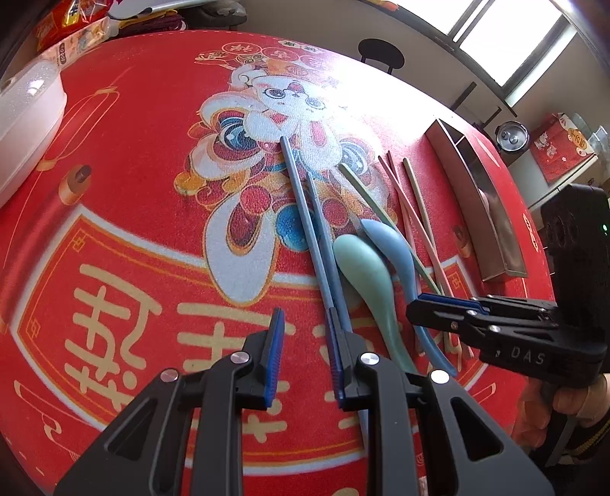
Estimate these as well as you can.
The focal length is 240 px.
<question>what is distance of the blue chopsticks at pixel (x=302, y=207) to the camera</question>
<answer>roughly 17.7cm</answer>
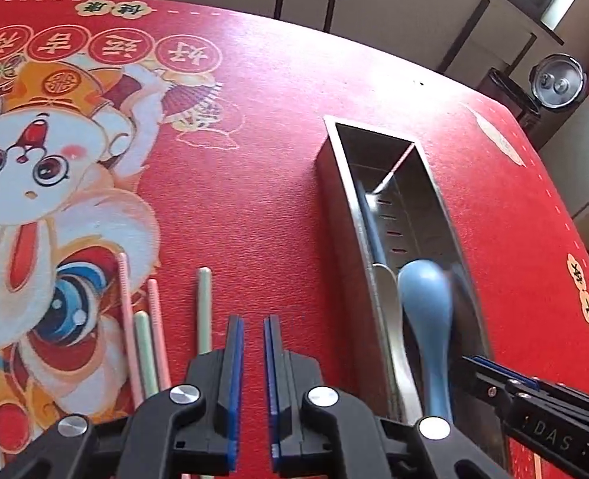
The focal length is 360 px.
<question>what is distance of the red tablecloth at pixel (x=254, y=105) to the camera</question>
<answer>roughly 32.1cm</answer>
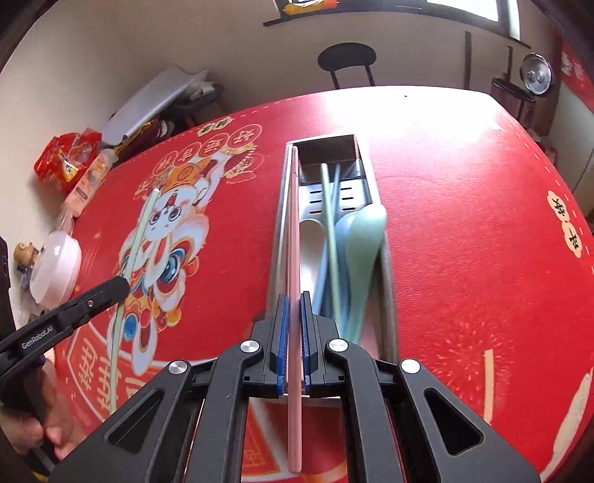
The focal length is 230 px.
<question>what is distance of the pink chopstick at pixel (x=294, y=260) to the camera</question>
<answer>roughly 13.7cm</answer>
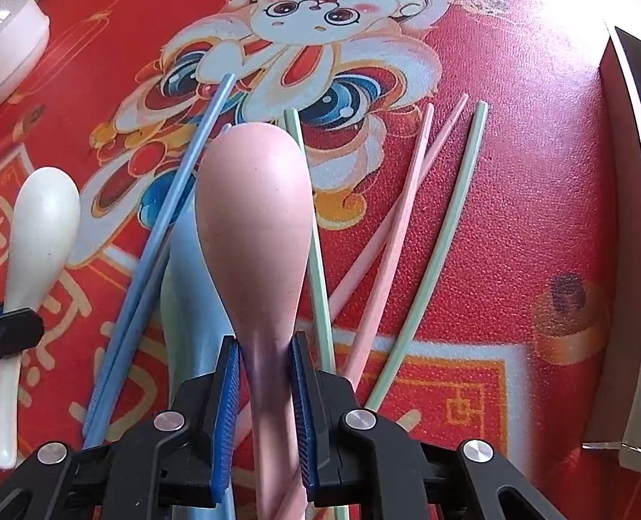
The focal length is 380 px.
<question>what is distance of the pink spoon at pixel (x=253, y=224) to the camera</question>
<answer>roughly 10.4cm</answer>
